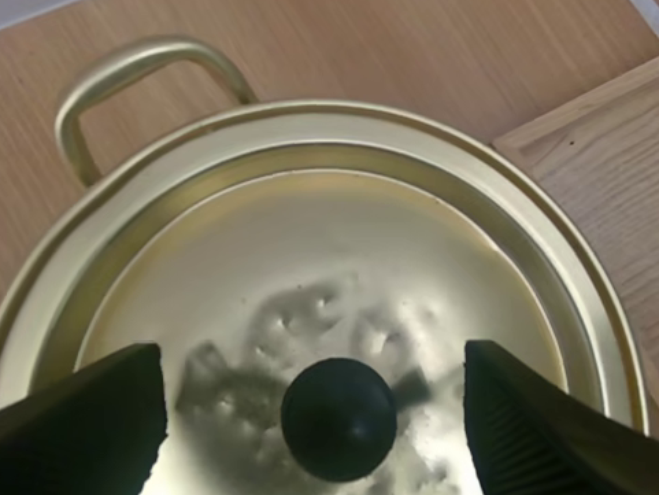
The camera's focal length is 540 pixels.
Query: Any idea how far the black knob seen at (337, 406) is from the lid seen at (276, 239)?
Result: Around 51 millimeters
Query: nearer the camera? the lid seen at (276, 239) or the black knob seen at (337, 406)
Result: The black knob
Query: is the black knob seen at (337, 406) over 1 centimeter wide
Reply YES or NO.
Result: YES
